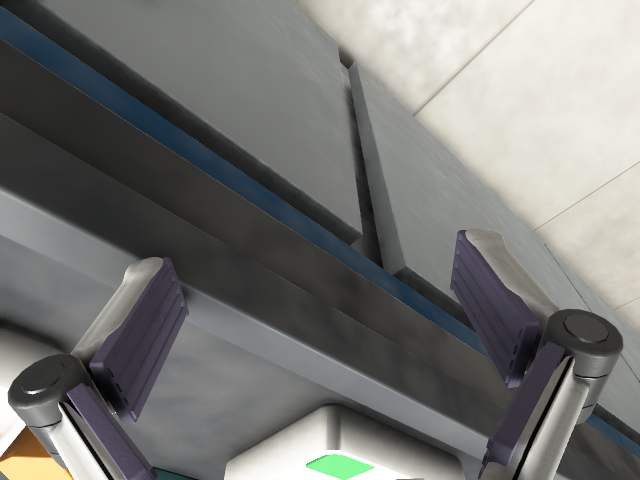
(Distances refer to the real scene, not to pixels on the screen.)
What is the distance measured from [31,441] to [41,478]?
1.27 inches

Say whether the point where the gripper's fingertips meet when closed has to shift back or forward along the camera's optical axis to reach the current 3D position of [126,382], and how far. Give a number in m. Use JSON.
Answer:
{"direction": "back", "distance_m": 0.037}

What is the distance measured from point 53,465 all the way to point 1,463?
3.0 centimetres

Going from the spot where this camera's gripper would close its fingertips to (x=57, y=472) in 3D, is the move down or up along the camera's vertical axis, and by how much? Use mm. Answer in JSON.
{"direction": "down", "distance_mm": 131}

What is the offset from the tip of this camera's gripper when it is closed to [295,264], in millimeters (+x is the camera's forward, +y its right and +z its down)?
(60, -10, 2)

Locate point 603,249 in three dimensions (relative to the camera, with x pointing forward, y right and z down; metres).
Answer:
(1.342, 0.973, 0.033)

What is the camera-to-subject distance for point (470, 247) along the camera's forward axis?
0.120 metres

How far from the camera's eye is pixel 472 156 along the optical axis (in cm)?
112.1

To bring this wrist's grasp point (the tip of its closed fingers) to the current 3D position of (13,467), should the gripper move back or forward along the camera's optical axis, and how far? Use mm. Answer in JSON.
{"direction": "forward", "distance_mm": 97}

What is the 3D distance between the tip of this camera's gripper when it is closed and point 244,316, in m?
0.034

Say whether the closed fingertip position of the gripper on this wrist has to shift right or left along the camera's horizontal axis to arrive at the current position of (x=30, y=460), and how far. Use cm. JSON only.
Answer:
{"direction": "left", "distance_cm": 16.6}

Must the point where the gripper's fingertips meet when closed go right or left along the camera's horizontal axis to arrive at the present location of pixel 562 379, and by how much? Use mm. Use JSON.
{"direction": "right", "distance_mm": 51}

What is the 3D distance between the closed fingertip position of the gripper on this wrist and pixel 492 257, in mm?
57

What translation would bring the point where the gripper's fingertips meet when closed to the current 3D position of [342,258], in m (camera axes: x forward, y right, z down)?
(0.107, 0.016, 0.001)

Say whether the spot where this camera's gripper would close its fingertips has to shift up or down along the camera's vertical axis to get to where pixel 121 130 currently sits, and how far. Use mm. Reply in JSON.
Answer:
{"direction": "up", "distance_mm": 58}

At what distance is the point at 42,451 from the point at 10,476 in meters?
0.040

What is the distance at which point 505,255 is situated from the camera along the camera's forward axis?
11.5 cm

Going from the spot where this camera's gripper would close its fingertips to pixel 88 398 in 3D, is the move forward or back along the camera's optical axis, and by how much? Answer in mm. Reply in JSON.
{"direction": "back", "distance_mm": 52}

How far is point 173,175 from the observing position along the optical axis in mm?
174

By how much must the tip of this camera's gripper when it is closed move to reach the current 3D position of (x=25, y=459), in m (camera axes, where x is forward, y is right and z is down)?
(0.090, -0.168, 0.116)
